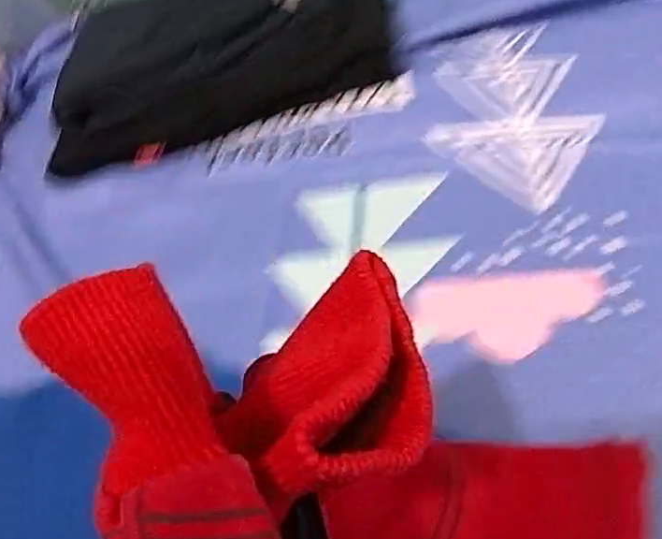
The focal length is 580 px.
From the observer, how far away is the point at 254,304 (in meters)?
0.300

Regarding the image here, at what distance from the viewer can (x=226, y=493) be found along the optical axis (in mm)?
77

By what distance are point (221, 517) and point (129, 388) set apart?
0.026 meters

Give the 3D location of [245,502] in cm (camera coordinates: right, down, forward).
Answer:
(-1.2, 3.3, 7.8)

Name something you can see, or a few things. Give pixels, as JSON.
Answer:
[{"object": "red pants", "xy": [221, 415]}]

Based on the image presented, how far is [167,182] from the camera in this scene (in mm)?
391

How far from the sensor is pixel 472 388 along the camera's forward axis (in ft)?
0.759

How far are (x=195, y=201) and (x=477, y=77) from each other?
0.203 m

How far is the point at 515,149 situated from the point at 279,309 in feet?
0.541

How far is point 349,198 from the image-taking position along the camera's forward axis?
33.3cm

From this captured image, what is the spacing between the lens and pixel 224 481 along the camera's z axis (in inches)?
3.03

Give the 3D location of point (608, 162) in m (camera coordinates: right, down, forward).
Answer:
(0.156, -0.065, 0.294)

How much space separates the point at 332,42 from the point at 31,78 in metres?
0.405

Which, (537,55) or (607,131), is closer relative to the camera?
(607,131)

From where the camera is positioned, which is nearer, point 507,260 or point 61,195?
point 507,260

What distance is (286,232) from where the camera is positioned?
32.9 centimetres

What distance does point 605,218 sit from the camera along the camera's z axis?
0.271 m

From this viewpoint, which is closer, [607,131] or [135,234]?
[607,131]
